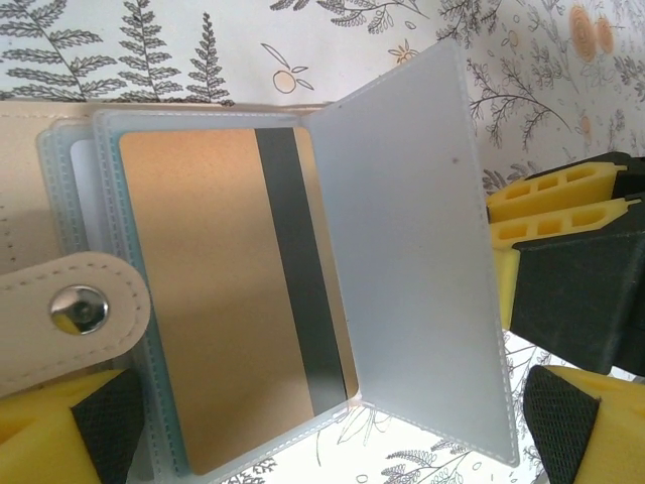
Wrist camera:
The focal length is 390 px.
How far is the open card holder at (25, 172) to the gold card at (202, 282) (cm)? around 4.8 cm
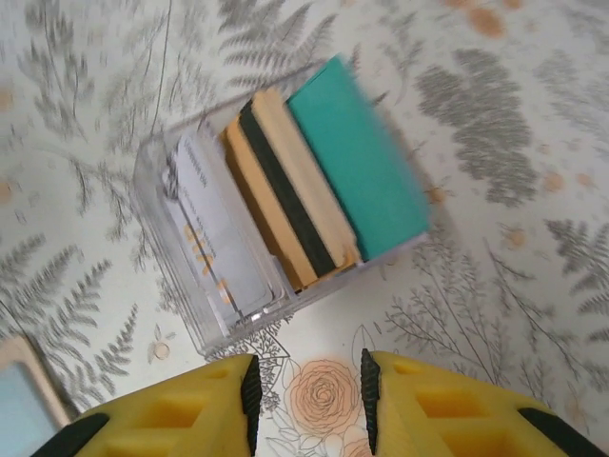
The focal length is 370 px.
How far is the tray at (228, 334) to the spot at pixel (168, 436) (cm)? around 13.4 cm
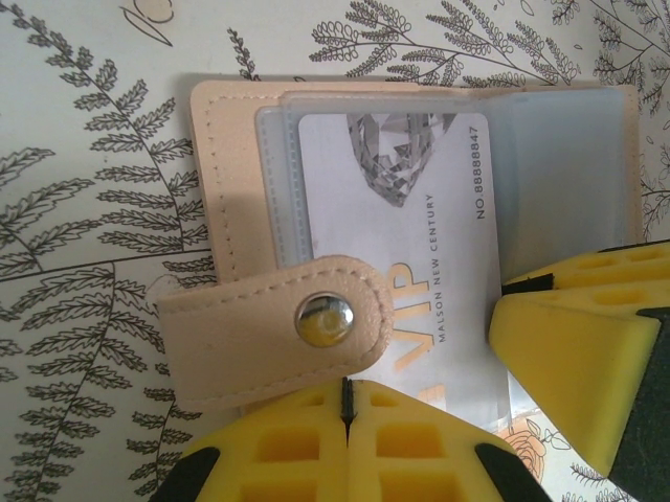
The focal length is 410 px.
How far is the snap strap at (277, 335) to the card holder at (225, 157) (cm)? around 4.0 cm
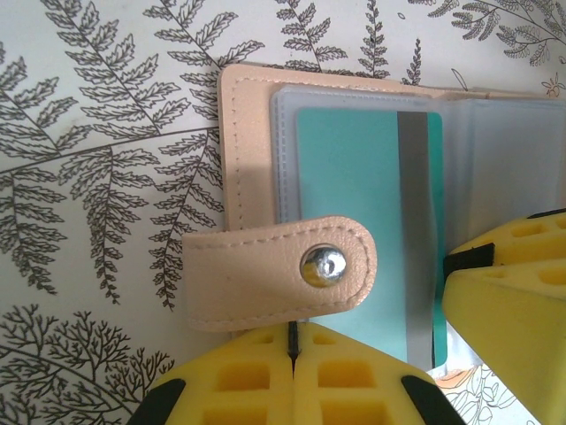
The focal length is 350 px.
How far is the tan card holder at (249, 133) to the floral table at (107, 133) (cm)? around 3.3 cm
